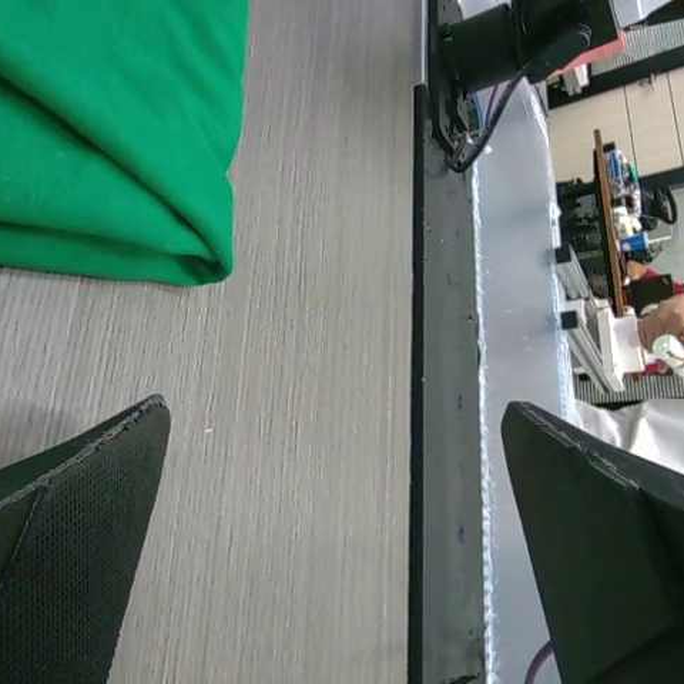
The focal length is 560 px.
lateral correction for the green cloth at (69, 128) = Left: 7.3 centimetres.
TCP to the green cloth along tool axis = 6.0 centimetres.
